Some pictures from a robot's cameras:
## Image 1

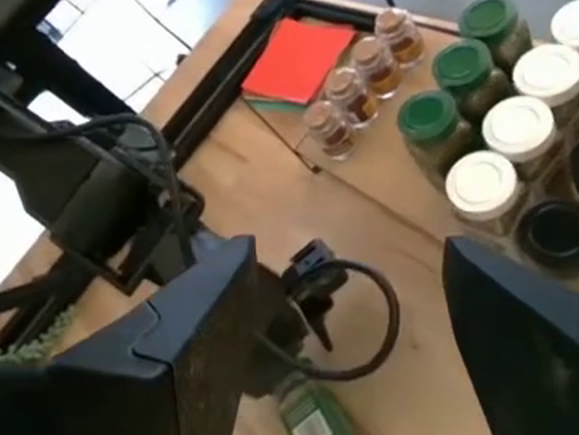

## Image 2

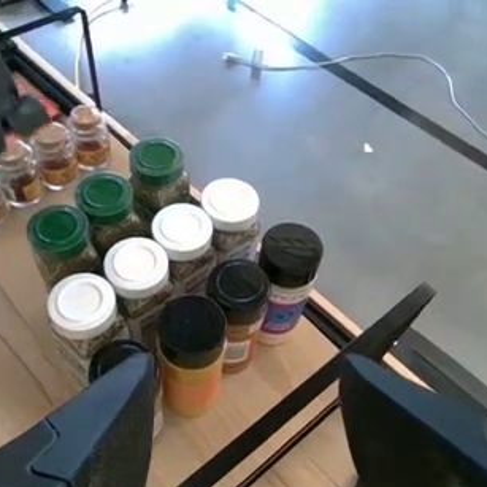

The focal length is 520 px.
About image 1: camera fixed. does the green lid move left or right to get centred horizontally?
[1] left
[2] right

1

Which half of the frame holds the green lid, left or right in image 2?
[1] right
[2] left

2

